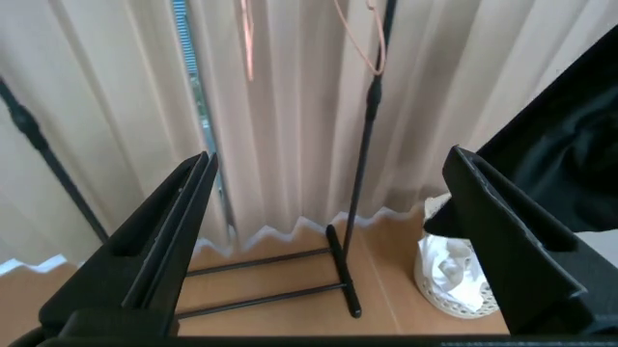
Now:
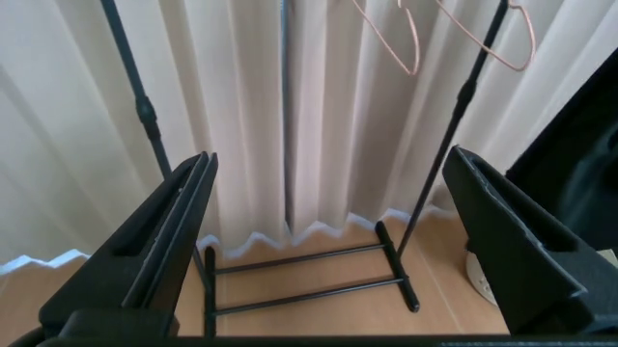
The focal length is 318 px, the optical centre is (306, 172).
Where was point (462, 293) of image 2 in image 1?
[407, 297]
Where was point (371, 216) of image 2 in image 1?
[319, 219]
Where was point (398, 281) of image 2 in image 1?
[342, 286]
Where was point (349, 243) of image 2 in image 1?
[298, 247]
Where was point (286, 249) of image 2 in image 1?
[234, 254]
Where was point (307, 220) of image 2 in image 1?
[252, 225]
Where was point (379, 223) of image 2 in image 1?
[329, 226]
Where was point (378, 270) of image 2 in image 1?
[323, 275]
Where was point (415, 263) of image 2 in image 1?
[362, 267]
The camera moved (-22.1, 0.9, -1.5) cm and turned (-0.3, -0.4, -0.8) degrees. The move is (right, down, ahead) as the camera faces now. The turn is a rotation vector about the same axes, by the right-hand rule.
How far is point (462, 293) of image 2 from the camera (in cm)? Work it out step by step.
Match in image 1: (407, 297)
Lens distortion: small
With the camera's turn undone = (407, 297) rotated by (0.3, 0.4, 0.8) degrees = (407, 297)
Parallax in x = 407 - 462 = -55 px
Pixels from centre = 407 - 306 = 101 px
Depth = (focal length * move right - pixels from centre * move ahead) / parallax = (318 * (-22.1) - 101 * (-1.5)) / (-55) = (-7027.8 - (-151.5)) / (-55) = -6876.3 / (-55) = 125.0 cm
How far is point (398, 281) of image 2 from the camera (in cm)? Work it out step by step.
Match in image 1: (342, 286)
Lens distortion: small
With the camera's turn undone = (342, 286) rotated by (0.3, 0.4, 0.8) degrees = (343, 285)
Parallax in x = 343 - 398 = -55 px
Pixels from centre = 343 - 306 = 37 px
Depth = (focal length * move right - pixels from centre * move ahead) / parallax = (318 * (-22.1) - 37 * (-1.5)) / (-55) = (-7027.8 - (-55.5)) / (-55) = -6972.3 / (-55) = 126.8 cm
